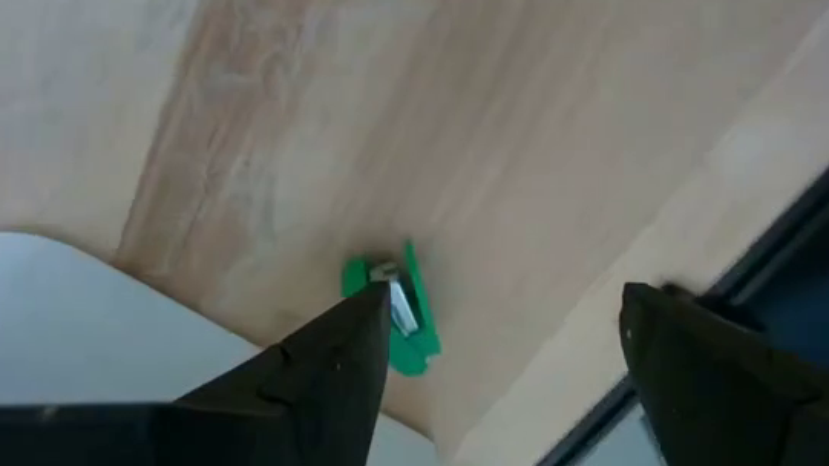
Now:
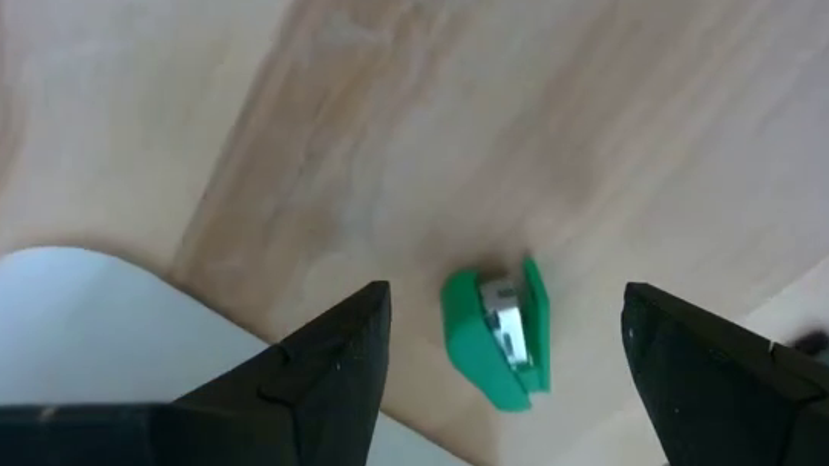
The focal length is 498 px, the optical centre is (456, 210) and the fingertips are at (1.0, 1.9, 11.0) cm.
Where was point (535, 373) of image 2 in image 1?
[426, 338]
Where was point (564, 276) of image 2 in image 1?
[439, 253]
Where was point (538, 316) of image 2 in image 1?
[417, 287]
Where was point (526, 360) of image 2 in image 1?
[416, 328]
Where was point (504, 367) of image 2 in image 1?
[399, 335]
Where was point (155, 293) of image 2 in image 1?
[101, 275]
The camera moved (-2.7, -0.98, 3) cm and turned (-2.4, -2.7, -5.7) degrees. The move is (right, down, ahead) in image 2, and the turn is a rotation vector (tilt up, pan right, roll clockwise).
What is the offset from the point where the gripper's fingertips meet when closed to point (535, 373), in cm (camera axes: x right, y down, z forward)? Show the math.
Same point in image 1: (426, 338)
Lens distortion: small
Without the rotation = (426, 338) rotated by (2.4, 2.7, 5.7) degrees = (438, 313)
Shift in x = 438 − 535 = -97 px
Pixels from centre = 438 − 456 = -18 px
Depth = (focal length × move right − pixels from centre × move ahead) ÷ shift = (498 × (-2.7) − (-18) × 3) ÷ (-97) = (-1344.6 − (-54)) ÷ (-97) = -1290.6 ÷ (-97) = 13.3 cm
Right of the camera = (x − centre x) × depth ÷ focal length = (535 − 456) × 13.3 ÷ 498 = 2.1 cm
Down from the camera = (y − centre y) × depth ÷ focal length = (373 − 210) × 13.3 ÷ 498 = 4.4 cm
From the fingertips = (right, down, depth) − fingertips = (2.1, 4.4, 13.3) − (1.0, 1.9, 11.0) = (1.1, 2.5, 2.3) cm
Is that point where the fingertips would close? no
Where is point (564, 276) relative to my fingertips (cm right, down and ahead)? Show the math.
Same point in image 1: (439, 253)
Lens distortion: small
Without the rotation = (439, 253) rotated by (2.4, 2.7, 5.7) degrees = (459, 231)
Shift in x = 459 − 564 = -105 px
Pixels from centre = 459 − 456 = 3 px
Depth = (focal length × move right − pixels from centre × move ahead) ÷ shift = (498 × (-2.7) − 3 × 3) ÷ (-105) = (-1344.6 − 9) ÷ (-105) = -1353.6 ÷ (-105) = 12.9 cm
Right of the camera = (x − centre x) × depth ÷ focal length = (564 − 456) × 12.9 ÷ 498 = 2.8 cm
Down from the camera = (y − centre y) × depth ÷ focal length = (276 − 210) × 12.9 ÷ 498 = 1.7 cm
From the fingertips = (right, down, depth) − fingertips = (2.8, 1.7, 12.9) − (1.0, 1.9, 11.0) = (1.8, -0.2, 1.9) cm
Is that point where the fingertips would close? no
